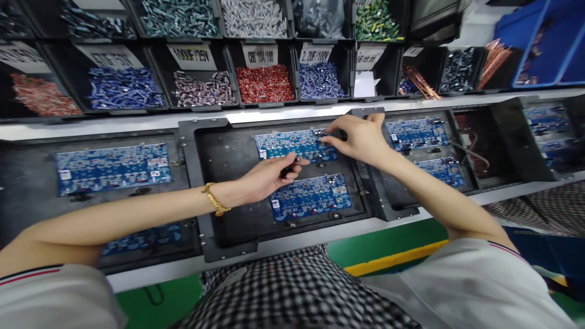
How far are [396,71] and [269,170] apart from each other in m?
0.399

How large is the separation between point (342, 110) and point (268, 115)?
16.9cm

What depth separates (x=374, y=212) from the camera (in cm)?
28.5

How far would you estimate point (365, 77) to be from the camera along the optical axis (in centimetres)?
48.7

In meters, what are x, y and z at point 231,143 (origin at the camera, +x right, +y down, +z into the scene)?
(-0.111, -0.056, 0.272)

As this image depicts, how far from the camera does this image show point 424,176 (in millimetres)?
240

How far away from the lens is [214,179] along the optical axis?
0.867 ft

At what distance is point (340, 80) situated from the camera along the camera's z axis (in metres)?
0.316

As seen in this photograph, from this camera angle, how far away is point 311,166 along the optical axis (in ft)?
0.963

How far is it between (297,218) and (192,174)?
0.690 ft

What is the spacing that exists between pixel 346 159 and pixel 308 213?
0.169m

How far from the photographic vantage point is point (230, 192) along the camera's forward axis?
18.0 centimetres

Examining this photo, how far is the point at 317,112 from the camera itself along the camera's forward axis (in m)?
0.305

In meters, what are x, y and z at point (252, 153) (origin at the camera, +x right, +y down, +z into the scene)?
(-0.074, -0.029, 0.276)

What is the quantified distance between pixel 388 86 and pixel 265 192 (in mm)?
435

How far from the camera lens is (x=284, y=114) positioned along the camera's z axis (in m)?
0.290

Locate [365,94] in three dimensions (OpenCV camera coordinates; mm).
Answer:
(261, -328, 499)

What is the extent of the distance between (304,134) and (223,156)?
17.0 cm
